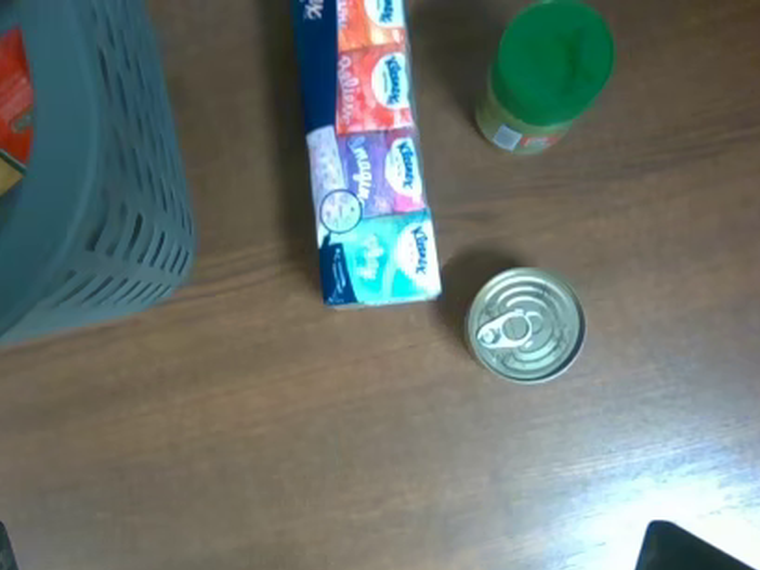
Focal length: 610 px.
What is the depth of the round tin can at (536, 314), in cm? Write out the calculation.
Actual span ≈ 7.4 cm
Endpoints: (485, 366), (567, 285)
Span in the image = √((567 - 485)² + (366 - 285)²) = 115 px
Depth = focal length × actual span / span in the image = 610 × 7.4 / 115 = 39.3 cm
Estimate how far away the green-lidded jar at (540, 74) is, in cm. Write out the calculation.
Actual span ≈ 6.2 cm
Endpoints: (496, 59), (597, 95)
Span in the image = √((597 - 496)² + (95 - 59)²) = 107 px
Depth = focal length × actual span / span in the image = 610 × 6.2 / 107 = 35.3 cm
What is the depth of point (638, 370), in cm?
41.9
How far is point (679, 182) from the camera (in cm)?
42.0
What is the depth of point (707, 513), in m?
0.413
